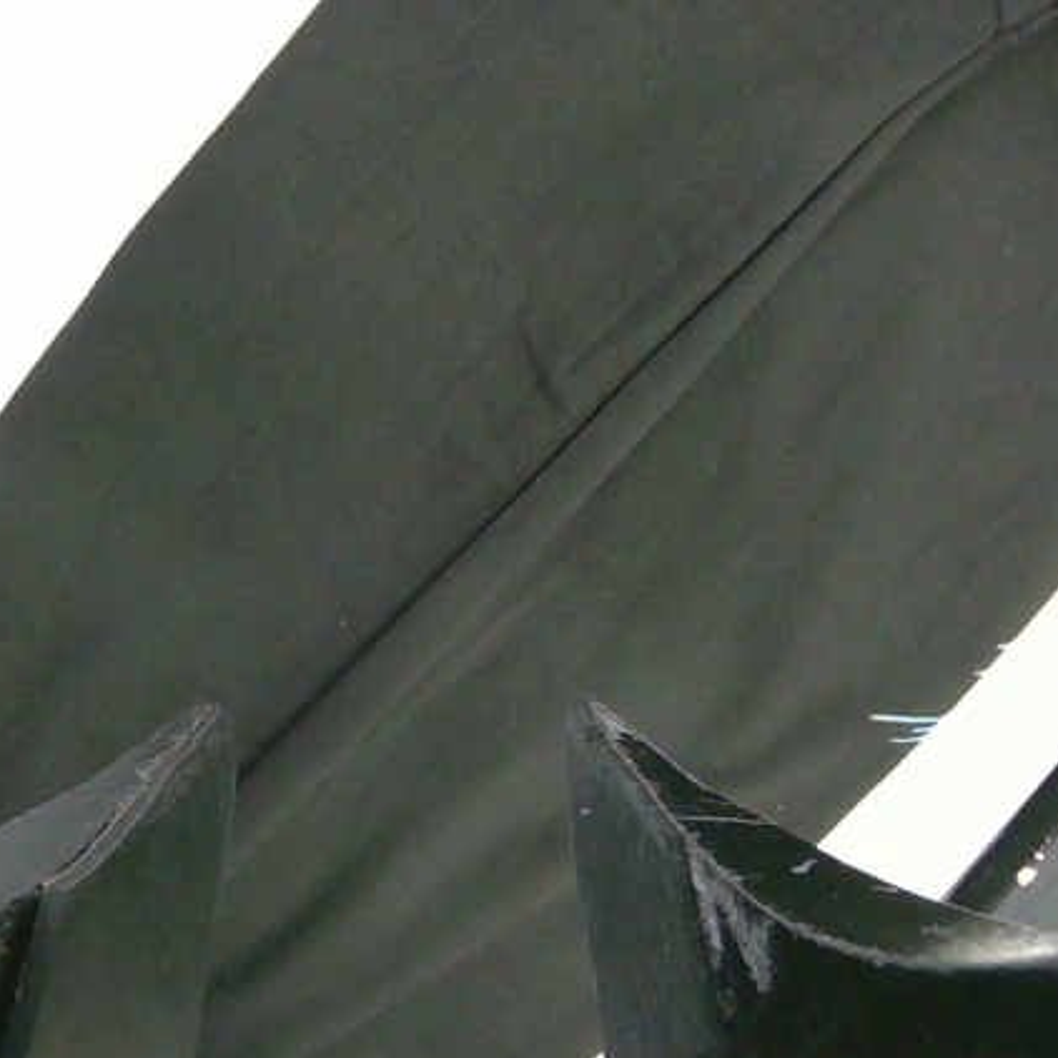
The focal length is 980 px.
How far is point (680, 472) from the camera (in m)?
0.22
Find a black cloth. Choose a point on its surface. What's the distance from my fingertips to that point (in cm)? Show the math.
Where the fingertips would meet: at (395, 729), depth ≈ 14.9 cm
Black cloth: at (690, 362), depth ≈ 21.2 cm
Ahead = object depth - fingertip depth = 21.2 - 14.9 = 6.3 cm
Right of the fingertips ≈ 6.5 cm
Down from the fingertips ≈ -7.2 cm
Total distance = √(ahead² + right² + down²) = √(6.3² + 6.5² + (-7.2)²) = 11.6 cm
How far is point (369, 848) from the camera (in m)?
0.24
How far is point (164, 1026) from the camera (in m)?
0.11
